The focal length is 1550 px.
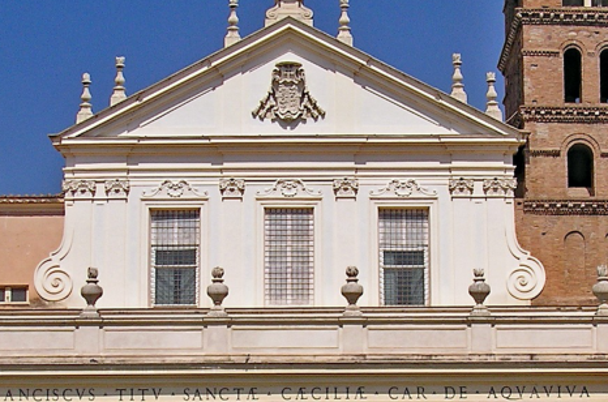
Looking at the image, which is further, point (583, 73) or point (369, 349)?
point (583, 73)

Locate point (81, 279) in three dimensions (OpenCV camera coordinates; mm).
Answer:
(-4856, 1722, 33740)

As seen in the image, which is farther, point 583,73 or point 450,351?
point 583,73

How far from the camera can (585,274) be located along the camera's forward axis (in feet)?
139

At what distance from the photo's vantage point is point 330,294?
33.8 meters

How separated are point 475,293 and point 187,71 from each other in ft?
28.1

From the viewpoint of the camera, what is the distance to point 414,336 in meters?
30.5

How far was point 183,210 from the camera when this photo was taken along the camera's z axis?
34528 mm

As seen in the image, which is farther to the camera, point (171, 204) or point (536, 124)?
point (536, 124)

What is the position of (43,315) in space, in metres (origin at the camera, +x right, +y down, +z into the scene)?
(-5.48, 2.40, 32.50)

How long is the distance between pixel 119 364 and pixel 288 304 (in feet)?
16.5

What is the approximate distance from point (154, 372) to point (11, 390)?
2917 millimetres

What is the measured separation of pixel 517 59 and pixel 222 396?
62.6 ft

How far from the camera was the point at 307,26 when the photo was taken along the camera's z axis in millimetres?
34444

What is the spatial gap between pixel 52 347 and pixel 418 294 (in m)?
8.37

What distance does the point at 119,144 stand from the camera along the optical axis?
113 feet

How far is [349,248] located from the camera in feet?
112

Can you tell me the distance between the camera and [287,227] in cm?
3437

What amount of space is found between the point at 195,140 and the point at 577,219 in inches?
524

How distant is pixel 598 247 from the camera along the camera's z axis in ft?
140

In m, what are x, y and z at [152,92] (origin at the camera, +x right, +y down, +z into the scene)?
(-3.37, -2.42, 34.42)
